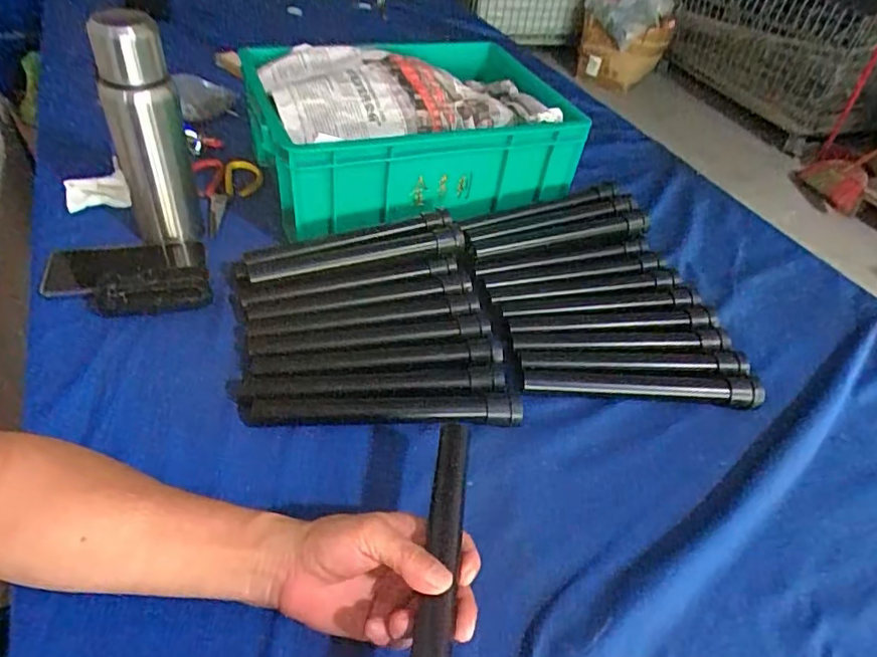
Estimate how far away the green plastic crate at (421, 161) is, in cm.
77.2
